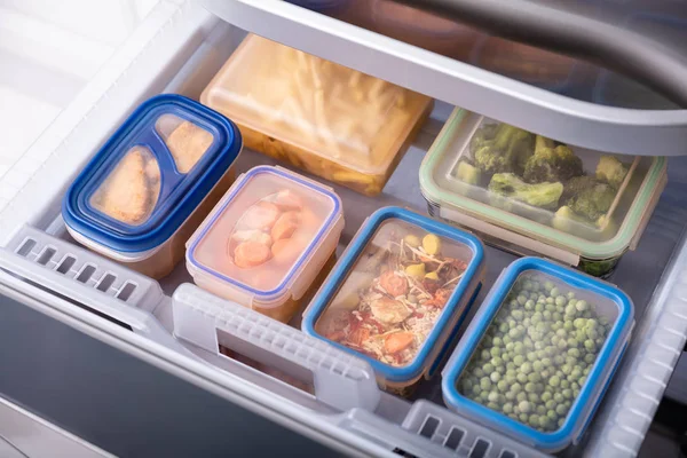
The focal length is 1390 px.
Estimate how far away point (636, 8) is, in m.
1.074
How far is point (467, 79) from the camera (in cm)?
103.6
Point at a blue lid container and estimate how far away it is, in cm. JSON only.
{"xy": [541, 354], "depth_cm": 107.8}
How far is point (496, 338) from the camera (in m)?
1.088
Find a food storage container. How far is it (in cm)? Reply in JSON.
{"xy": [539, 191], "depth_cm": 113.8}
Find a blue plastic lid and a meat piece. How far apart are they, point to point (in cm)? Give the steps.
Blue plastic lid: pixel (586, 388), depth ≈ 105.4 cm
Meat piece: pixel (127, 190), depth ≈ 115.7 cm
Offset in the image plane ≈ 39.6 cm
Depth offset = 115.7 − 105.4 = 10.3 cm
Distance = √(offset in the image plane² + depth offset²) = √(39.6² + 10.3²) = 40.9 cm
